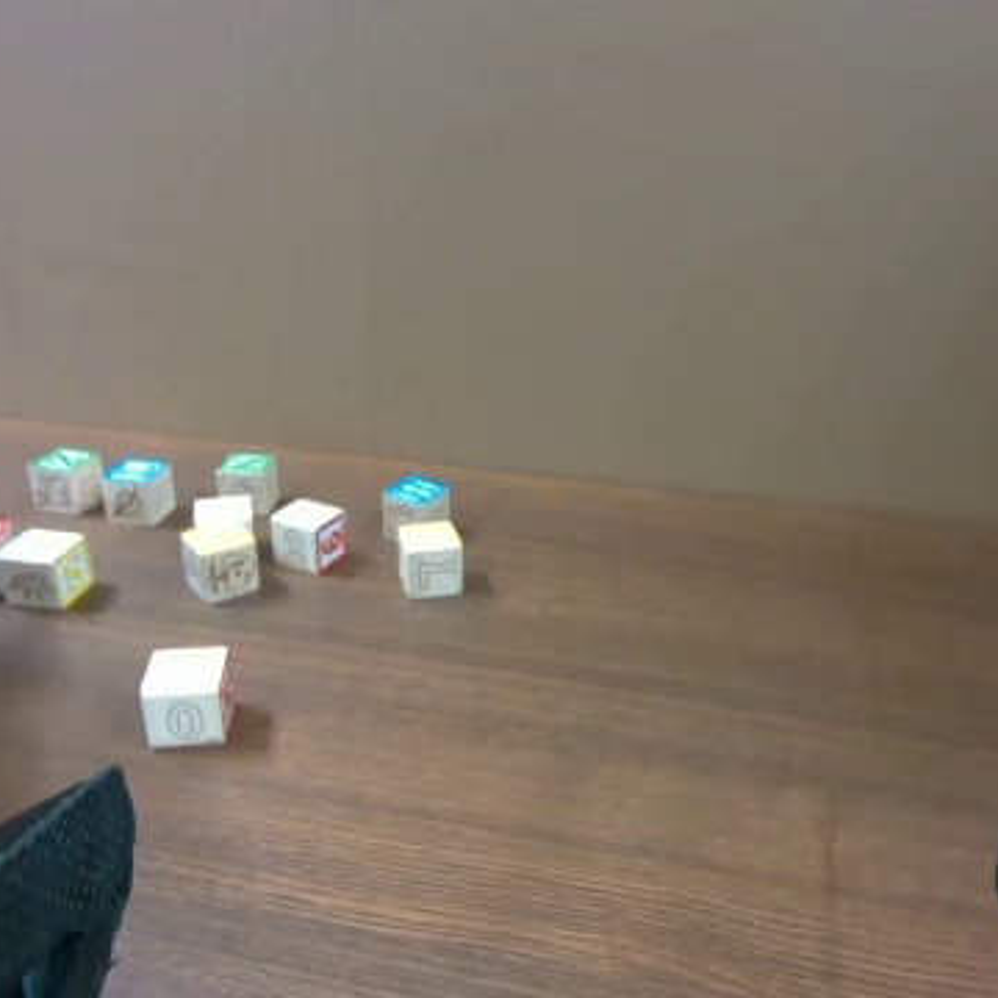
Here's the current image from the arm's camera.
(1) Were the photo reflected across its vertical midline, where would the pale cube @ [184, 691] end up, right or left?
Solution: right
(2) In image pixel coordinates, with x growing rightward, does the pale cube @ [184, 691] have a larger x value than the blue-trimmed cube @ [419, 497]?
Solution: no
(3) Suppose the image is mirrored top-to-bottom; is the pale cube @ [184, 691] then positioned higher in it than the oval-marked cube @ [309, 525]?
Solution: yes
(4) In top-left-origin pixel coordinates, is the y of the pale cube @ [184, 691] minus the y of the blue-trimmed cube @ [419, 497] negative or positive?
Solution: positive
